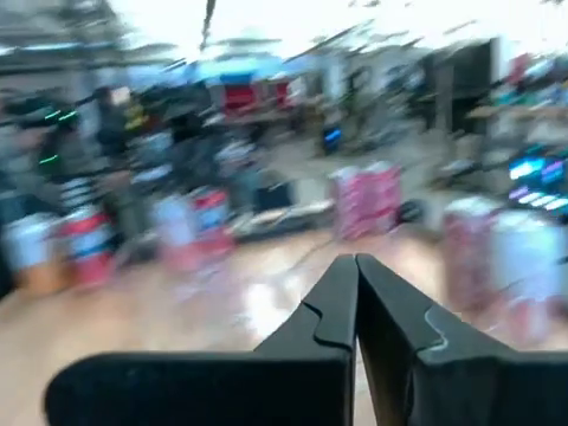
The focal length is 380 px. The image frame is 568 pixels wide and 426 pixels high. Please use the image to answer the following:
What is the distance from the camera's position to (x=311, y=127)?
4187 millimetres

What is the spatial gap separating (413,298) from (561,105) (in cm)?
383.3

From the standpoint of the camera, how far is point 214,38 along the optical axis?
378.9 centimetres

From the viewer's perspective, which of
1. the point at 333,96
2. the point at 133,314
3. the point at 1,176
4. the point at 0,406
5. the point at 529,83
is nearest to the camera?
the point at 0,406

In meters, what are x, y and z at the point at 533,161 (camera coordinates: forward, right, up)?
(2.973, 2.043, 0.424)

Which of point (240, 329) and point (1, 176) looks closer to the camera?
point (240, 329)

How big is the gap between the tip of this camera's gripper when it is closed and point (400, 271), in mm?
492

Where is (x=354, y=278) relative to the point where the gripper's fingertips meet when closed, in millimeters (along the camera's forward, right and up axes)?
(-19, -5, 4)

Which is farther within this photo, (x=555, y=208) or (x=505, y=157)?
(x=505, y=157)

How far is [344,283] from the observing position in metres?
0.086

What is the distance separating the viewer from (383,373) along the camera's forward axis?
79 millimetres

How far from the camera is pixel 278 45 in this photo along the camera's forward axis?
3.914 meters

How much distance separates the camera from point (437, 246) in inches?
24.97

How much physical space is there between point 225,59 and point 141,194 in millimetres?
3620

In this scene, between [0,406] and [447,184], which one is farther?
[447,184]

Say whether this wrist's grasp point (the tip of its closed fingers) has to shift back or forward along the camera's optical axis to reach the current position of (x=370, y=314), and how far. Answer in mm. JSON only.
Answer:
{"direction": "back", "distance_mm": 20}

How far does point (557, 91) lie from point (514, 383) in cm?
389.4

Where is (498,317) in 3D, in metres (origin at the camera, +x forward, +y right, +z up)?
(0.421, 0.247, -0.121)

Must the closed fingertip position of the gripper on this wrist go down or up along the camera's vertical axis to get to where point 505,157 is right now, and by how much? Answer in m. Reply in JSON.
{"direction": "up", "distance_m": 0.536}

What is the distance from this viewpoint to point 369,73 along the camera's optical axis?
13.025 feet

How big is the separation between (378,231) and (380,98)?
363.2 cm

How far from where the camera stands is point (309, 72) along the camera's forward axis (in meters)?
4.023

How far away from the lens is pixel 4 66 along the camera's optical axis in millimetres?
3425

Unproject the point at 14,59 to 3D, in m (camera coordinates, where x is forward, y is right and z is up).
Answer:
(3.430, -2.232, 1.278)

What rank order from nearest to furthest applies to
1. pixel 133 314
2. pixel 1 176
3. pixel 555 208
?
pixel 133 314, pixel 1 176, pixel 555 208

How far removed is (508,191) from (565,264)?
112.9 centimetres

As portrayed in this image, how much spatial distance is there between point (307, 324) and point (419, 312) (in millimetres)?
22
